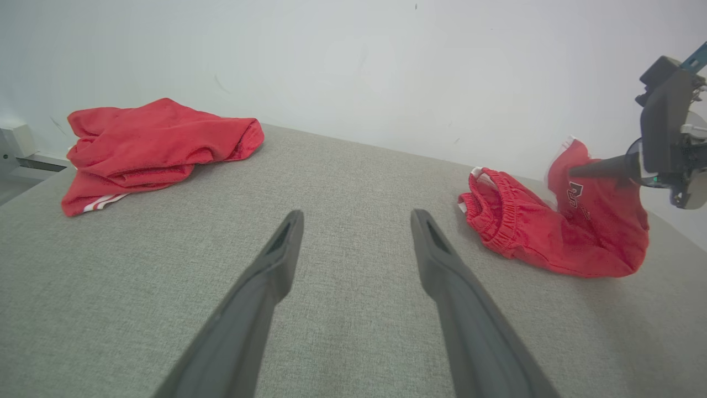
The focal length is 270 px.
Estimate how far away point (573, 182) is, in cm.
29.5
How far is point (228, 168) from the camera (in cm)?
33.7
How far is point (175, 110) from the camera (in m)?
0.324
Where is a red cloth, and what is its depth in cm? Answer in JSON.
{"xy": [141, 147], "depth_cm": 26.5}
